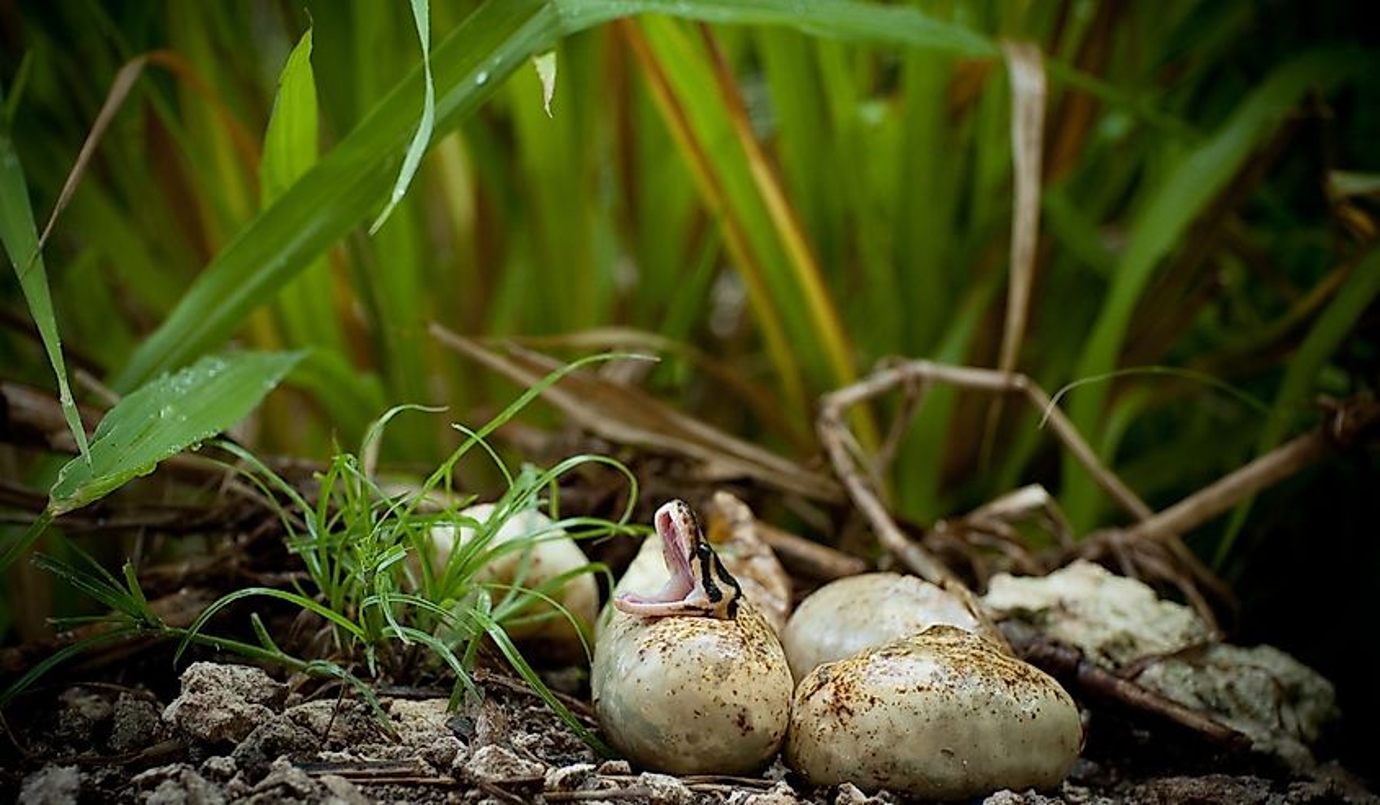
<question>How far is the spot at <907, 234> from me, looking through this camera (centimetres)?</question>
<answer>52.2cm</answer>
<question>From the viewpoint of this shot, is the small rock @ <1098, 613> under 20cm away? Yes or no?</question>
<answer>No</answer>
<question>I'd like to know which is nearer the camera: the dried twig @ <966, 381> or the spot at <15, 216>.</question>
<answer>The spot at <15, 216></answer>
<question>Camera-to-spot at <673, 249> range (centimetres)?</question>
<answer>54.5cm</answer>
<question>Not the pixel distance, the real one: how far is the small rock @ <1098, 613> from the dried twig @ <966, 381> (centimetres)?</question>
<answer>7.4cm</answer>
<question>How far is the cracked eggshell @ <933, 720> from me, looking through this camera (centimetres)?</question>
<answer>31.6cm</answer>
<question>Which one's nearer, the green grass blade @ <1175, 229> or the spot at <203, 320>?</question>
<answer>The spot at <203, 320></answer>
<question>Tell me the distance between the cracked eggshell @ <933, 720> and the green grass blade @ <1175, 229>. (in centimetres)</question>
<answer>20.1cm</answer>
